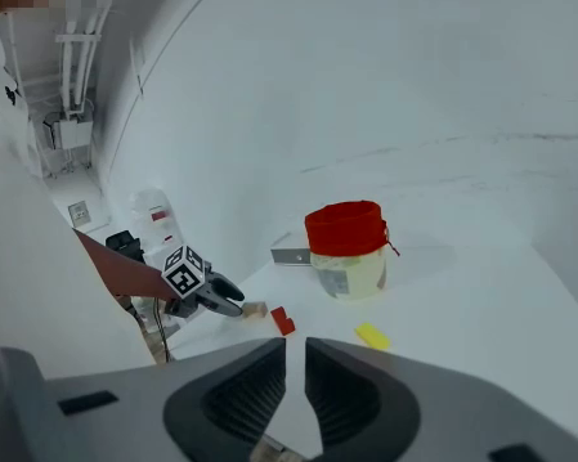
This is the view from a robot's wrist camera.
Of the point at (201, 245) and the point at (135, 265), the shallower in depth is the point at (135, 265).
Of the point at (124, 214) and the point at (227, 249), the camera is closer to the point at (227, 249).
The estimated depth of the point at (213, 337) from the camera is 15.9 inches.
As the crow flies, the point at (177, 161) to the point at (124, 214) is 89.6 inches.
Seen from the camera, the point at (177, 161) lies at a depth of 44.6 inches.
The camera's distance to the point at (431, 101) comes out to 15.5 inches.
The 3D distance between the point at (227, 249) and the point at (213, 337) comes to 30.0 inches.
